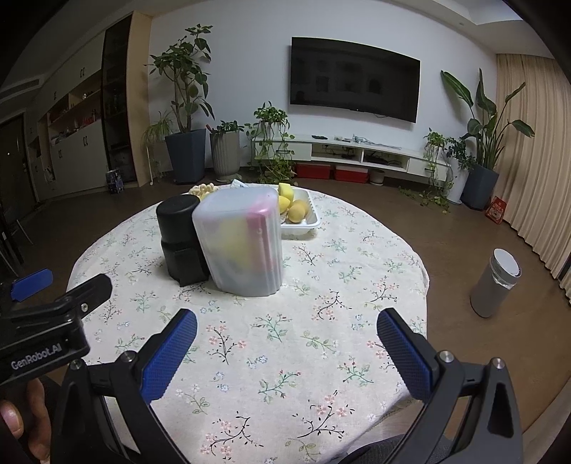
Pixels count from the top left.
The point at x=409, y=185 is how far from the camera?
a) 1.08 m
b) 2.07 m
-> b
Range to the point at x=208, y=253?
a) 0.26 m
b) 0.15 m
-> a
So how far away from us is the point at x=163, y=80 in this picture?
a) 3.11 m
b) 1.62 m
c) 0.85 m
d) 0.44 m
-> b
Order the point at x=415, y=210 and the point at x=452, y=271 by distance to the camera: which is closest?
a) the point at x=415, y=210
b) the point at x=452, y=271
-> b
